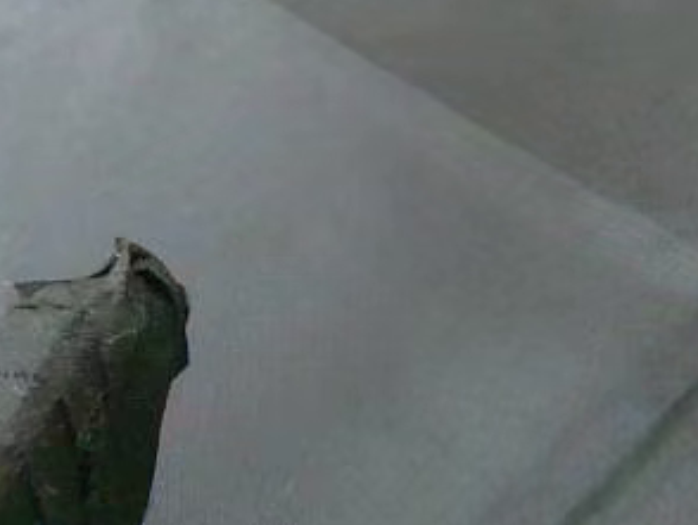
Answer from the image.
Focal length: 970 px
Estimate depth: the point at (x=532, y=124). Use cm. 25.1 centimeters from the camera.
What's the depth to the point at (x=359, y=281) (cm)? About 22.9 centimeters from the camera.
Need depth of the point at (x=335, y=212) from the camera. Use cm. Somewhere near 24.4 centimeters.
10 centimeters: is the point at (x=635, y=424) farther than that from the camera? yes
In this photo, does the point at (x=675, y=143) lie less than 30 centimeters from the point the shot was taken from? yes
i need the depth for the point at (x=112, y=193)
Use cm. The point at (x=112, y=193) sits about 26.3 centimeters away.
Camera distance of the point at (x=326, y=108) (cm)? It's 27.1 centimeters away.
